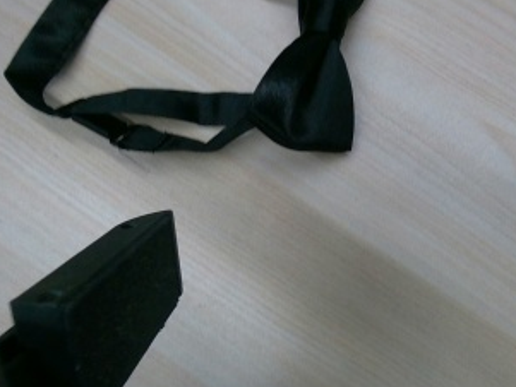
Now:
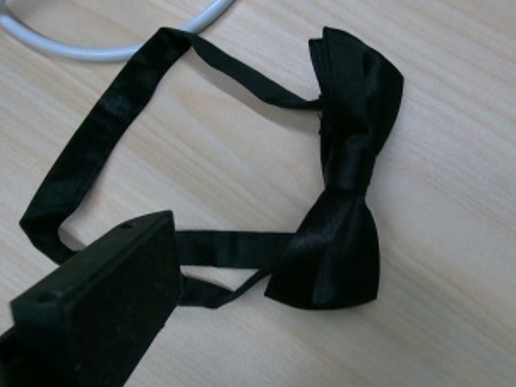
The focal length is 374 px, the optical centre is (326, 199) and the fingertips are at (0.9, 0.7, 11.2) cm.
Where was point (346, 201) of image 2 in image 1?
[320, 44]
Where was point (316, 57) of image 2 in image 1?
out of view
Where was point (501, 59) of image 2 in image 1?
out of view
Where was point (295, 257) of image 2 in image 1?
[265, 97]
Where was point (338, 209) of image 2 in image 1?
[311, 51]
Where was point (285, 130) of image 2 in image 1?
[265, 2]
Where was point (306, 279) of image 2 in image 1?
[282, 119]
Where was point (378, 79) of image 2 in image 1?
out of view
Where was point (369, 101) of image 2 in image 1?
out of view
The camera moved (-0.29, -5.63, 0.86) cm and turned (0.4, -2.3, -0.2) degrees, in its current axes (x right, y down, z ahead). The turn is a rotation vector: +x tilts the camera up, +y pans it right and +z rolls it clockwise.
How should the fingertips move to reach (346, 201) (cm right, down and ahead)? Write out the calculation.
In image 1: (320, 44)
Lens distortion: small
With the camera's turn undone = (320, 44) rotated by (-0.4, 2.3, 0.2) degrees = (336, 47)
Parallax in y = 47 − 201 = -154 px
Pixels from centre = 47 − 199 = -152 px
Depth = (focal length × move down − pixels from centre × move ahead) ÷ parallax = (374 × (-5.63) − (-152) × 0.86) ÷ (-154) = (-2105.62 − (-130.72)) ÷ (-154) = -1974.9 ÷ (-154) = 12.8 cm
Right of the camera = (x − centre x) × depth ÷ focal length = (346 − 326) × 12.8 ÷ 374 = 0.7 cm
Down from the camera = (y − centre y) × depth ÷ focal length = (201 − 199) × 12.8 ÷ 374 = 0.1 cm
From the fingertips = (right, down, depth) − fingertips = (0.7, 0.1, 12.8) − (0.9, 0.7, 11.2) = (-0.2, -0.6, 1.6) cm
Between the fingers? no
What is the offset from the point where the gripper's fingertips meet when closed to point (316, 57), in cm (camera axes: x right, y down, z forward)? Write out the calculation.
In image 1: out of view, so can't triangulate
Depth by eye ≈ 13.6 cm
Right of the camera = (x − centre x) × depth ÷ focal length = (316 − 326) × 13.6 ÷ 374 = -0.4 cm
Down from the camera = (y − centre y) × depth ÷ focal length = (57 − 199) × 13.6 ÷ 374 = -5.2 cm
From the fingertips = (right, down, depth) − fingertips = (-0.4, -5.2, 13.6) − (0.9, 0.7, 11.2) = (-1.3, -5.9, 2.4) cm
Between the fingers? no
